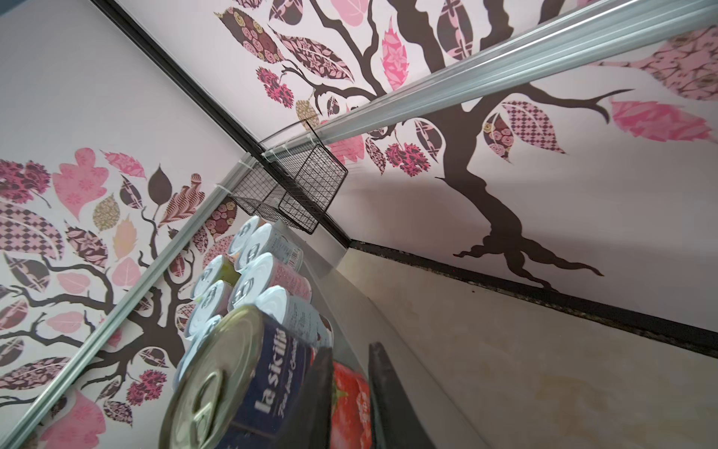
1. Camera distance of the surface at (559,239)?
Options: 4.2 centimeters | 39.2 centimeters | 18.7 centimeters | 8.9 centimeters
39.2 centimeters
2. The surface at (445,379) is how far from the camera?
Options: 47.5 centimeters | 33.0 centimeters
47.5 centimeters
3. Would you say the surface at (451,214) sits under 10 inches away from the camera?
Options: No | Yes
No
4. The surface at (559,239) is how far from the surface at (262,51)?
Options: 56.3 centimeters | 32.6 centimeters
56.3 centimeters
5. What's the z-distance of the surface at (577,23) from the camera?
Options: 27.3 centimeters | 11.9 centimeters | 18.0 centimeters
18.0 centimeters
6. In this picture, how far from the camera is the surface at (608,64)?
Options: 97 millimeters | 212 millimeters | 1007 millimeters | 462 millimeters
212 millimeters
